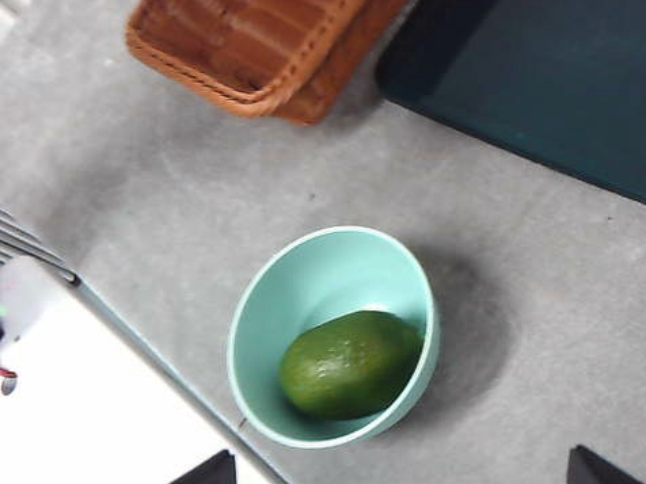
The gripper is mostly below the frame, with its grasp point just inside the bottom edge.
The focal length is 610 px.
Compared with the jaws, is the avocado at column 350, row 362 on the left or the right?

left

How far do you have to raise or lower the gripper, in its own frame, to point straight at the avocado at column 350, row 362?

down: 60 millimeters

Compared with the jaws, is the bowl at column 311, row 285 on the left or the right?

left

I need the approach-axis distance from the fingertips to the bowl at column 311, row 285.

244 millimeters

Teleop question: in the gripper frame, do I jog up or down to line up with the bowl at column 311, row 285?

down

